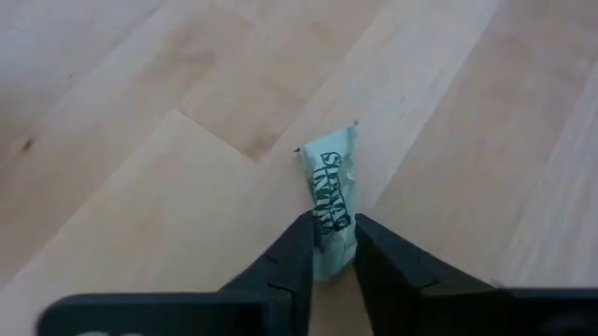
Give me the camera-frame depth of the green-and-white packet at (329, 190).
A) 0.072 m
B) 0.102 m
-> B
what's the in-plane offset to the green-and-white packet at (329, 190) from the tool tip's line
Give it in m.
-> left: 0.001 m, up: 0.014 m
